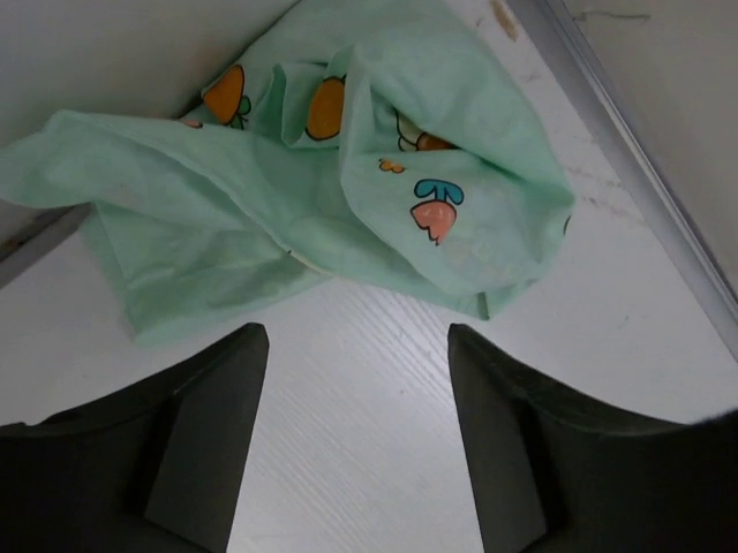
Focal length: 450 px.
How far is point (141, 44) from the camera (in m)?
0.21
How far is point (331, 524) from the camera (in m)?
0.29
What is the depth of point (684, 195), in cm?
35.3
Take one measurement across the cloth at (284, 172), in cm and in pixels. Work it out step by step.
Actual span ≈ 15.2 cm
Edge pixels: (273, 24), (294, 293)
Apparent span = √((294 - 273)² + (293 - 24)²) = 270 px
